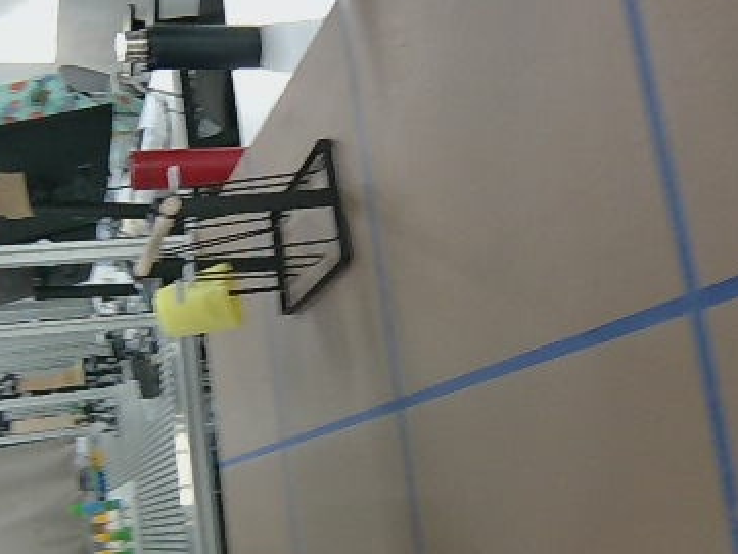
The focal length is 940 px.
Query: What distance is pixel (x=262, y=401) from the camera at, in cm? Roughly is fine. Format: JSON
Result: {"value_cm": 129}
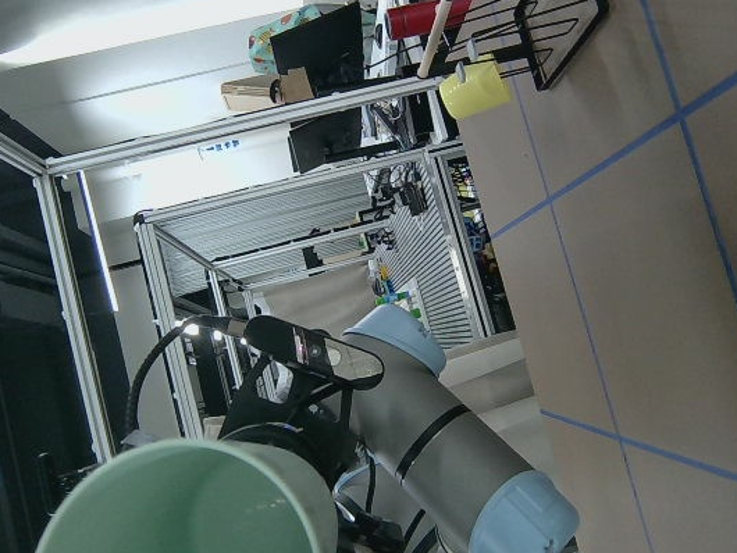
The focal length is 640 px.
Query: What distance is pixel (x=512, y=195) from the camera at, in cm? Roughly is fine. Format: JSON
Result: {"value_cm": 123}
